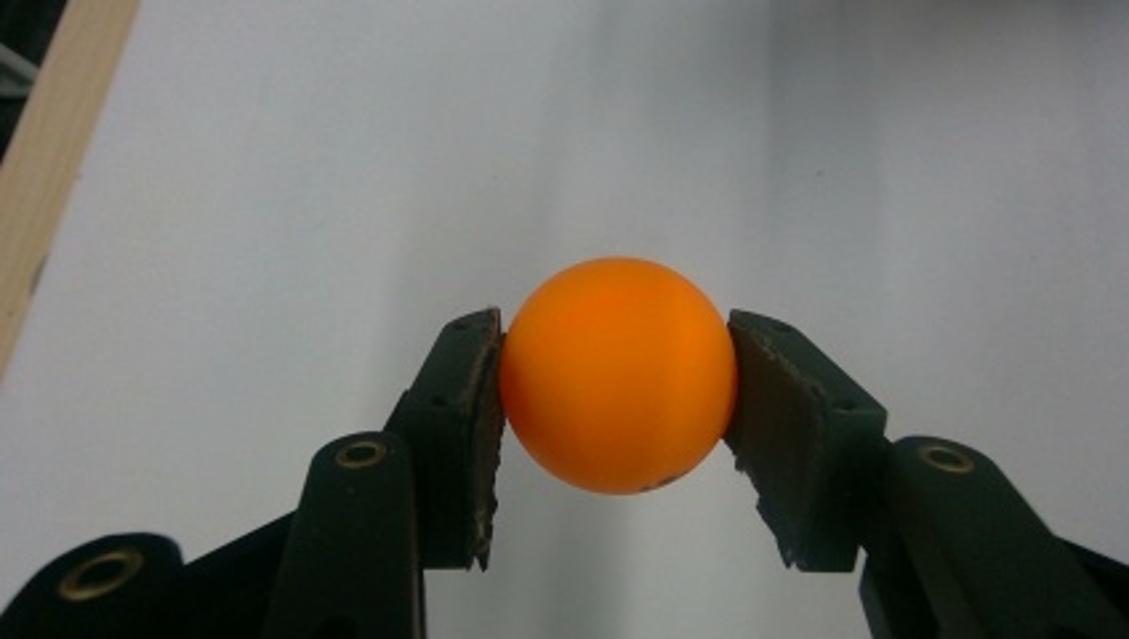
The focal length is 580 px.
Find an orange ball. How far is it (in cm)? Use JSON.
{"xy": [616, 376], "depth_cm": 7.5}
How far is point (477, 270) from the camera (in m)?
0.249
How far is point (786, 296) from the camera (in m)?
0.219
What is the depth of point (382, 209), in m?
0.268
